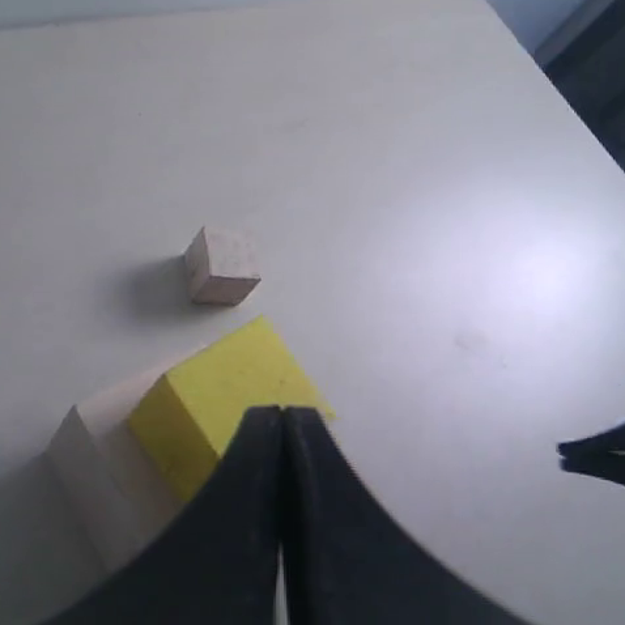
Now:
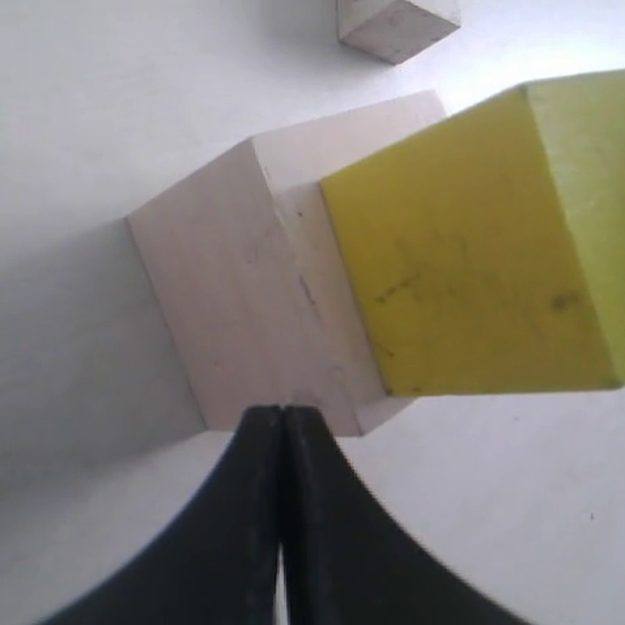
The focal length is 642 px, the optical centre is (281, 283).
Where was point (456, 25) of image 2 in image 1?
[258, 279]
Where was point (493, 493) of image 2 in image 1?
hidden
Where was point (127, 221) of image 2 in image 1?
[45, 455]
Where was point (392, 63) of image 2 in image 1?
[233, 304]
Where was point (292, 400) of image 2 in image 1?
[129, 547]
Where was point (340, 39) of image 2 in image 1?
[192, 300]
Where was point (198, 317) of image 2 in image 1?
[86, 506]
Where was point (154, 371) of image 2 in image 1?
[71, 547]
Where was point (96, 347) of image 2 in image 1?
[30, 538]
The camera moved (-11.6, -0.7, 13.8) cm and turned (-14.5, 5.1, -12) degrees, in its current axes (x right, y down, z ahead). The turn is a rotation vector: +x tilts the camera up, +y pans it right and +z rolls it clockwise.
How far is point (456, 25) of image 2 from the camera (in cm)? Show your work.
Same point in image 1: (258, 279)
Lens distortion: small
With the camera's turn undone = (258, 279) rotated by (14.5, -5.1, 12) degrees = (218, 102)
Disparity in x = 218 − 456 = -238 px
Pixels from centre = 218 − 281 = -63 px
Depth = (focal length × move right − pixels from centre × move ahead) ÷ disparity = (642 × (-11.6) − (-63) × 13.8) ÷ (-238) = (-7447.2 − (-869.4)) ÷ (-238) = -6577.8 ÷ (-238) = 27.6 cm
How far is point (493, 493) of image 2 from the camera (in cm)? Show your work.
Same point in image 1: hidden, so can't triangulate
Depth by eye ≈ 29.9 cm
